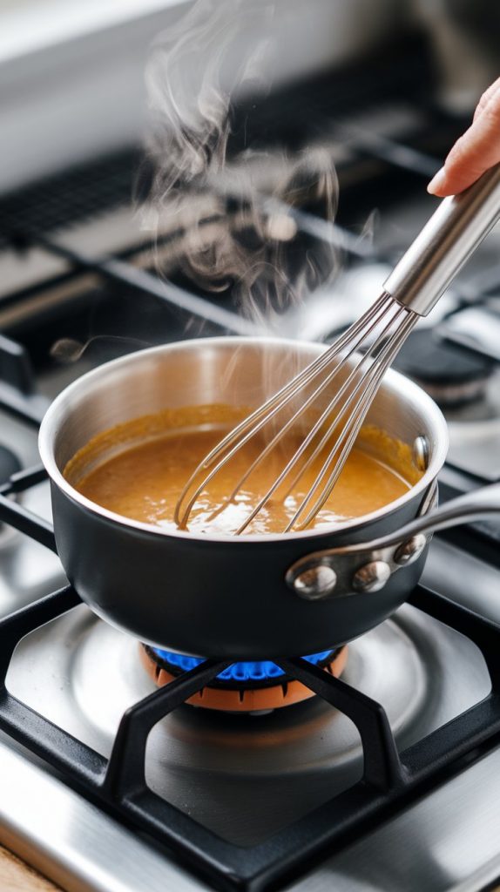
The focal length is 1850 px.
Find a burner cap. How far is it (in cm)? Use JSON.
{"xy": [241, 679], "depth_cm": 71.8}
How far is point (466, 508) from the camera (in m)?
0.637
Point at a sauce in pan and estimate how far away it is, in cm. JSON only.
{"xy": [185, 441], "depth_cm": 82.3}
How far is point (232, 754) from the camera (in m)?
0.708
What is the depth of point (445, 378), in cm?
92.5
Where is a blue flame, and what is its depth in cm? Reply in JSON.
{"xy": [235, 667], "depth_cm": 71.7}
